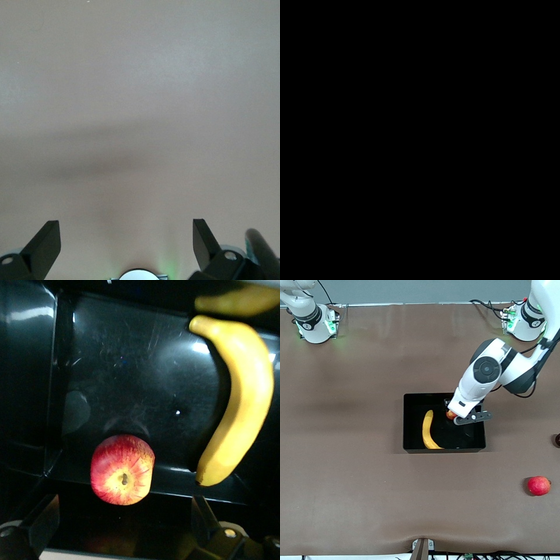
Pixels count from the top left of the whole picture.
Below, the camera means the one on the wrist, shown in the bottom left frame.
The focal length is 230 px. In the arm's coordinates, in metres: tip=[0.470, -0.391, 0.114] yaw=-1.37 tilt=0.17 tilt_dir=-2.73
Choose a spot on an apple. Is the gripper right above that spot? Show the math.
Apple: pixel (122, 469)
Spot straight below the gripper: (126, 472)
Error right in the picture ≈ -0.003 m
Error up in the picture ≈ 0.004 m
Picture right, in the arm's axes = (cos(yaw), sin(yaw)) = (cos(-1.37), sin(-1.37)) = (0.199, -0.980)
Picture up, in the arm's axes = (-sin(yaw), cos(yaw)) = (0.980, 0.199)
Move = error right × picture right + error up × picture up = -0.003 × (0.199, -0.980) + 0.004 × (0.980, 0.199) = (0.003, 0.004) m
Target = tip + move = (0.470, -0.391) + (0.003, 0.004) = (0.473, -0.387) m
Distance to move = √(0.003² + 0.004²) = 0.005 m
Lined up (within 0.02 m)? 0.005 < 0.02, so yes
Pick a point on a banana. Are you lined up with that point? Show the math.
Banana: pixel (240, 396)
Spot straight below the gripper: (126, 472)
Error right in the picture ≈ 0.121 m
Error up in the picture ≈ 0.066 m
Picture right, in the arm's axes = (cos(yaw), sin(yaw)) = (cos(-1.37), sin(-1.37)) = (0.199, -0.980)
Picture up, in the arm's axes = (-sin(yaw), cos(yaw)) = (0.980, 0.199)
Move = error right × picture right + error up × picture up = 0.121 × (0.199, -0.980) + 0.066 × (0.980, 0.199) = (0.089, -0.105) m
Target = tip + move = (0.470, -0.391) + (0.089, -0.105) = (0.559, -0.496) m
Distance to move = √(0.089² + (-0.105)²) = 0.138 m
Lined up (within 0.02 m)? 0.138 ≥ 0.02, so no
